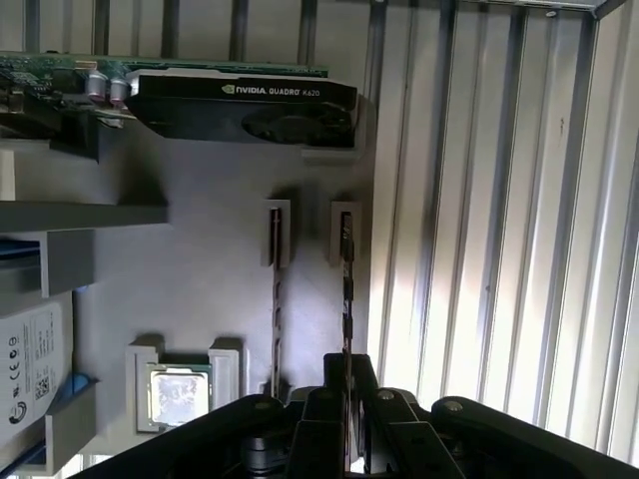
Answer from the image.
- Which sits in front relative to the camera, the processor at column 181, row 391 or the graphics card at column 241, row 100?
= graphics card
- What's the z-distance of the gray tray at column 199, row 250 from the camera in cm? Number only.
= 22.4
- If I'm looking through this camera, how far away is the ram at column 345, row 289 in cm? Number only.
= 20.7
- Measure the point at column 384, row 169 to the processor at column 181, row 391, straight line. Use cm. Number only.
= 17.0
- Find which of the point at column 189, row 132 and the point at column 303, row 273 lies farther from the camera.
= point at column 303, row 273
